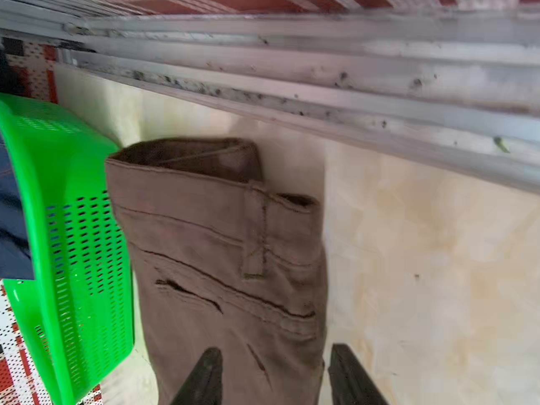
* **pre-approach end effector alignment for the waistband @ (193, 181):** 5.1 centimeters left / 2.5 centimeters up
* **the trousers @ (227, 254) forward separation from the fingertips along the approach axis:** 8.4 centimeters
* **tool tip to the waistband @ (193, 181) along axis:** 10.3 centimeters
* **gap fingertips the green basket @ (71, 306):** 29.5 centimeters
* **the trousers @ (227, 254) lateral side vs the fingertips:** left
